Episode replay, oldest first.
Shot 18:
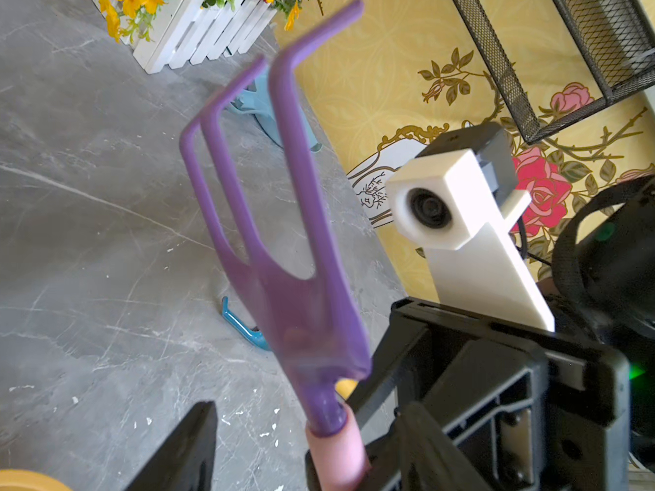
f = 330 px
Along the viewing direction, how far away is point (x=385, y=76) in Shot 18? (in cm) 58.6 cm
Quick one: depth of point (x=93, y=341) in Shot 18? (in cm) 22.8 cm
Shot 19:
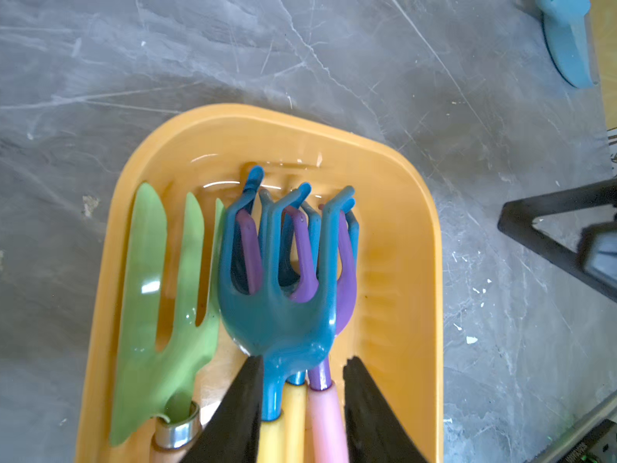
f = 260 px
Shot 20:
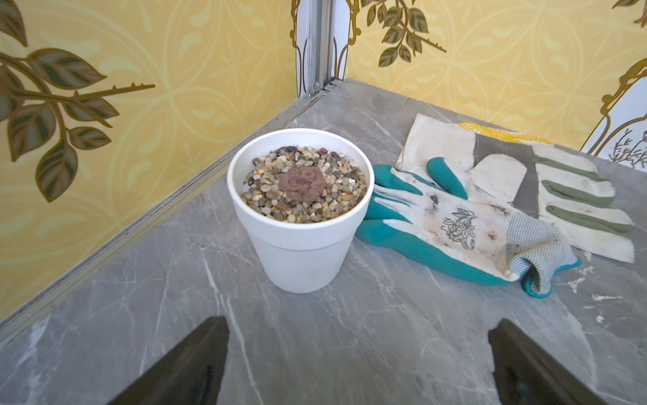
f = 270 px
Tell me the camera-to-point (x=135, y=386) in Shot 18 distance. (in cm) 24.1 cm
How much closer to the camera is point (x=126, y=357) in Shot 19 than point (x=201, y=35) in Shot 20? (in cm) 20.1 cm
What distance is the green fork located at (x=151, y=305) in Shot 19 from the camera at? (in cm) 10.0 cm
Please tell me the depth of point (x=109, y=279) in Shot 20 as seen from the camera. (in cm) 22.2 cm
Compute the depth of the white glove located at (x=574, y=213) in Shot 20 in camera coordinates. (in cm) 27.1 cm
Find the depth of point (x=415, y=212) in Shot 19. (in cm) 16.5 cm
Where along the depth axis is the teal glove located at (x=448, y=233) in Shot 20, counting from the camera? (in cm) 24.4 cm
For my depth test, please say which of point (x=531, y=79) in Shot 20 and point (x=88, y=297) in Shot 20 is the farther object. Point (x=531, y=79) in Shot 20
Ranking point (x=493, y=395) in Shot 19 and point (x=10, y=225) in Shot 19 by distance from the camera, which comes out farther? Point (x=493, y=395) in Shot 19
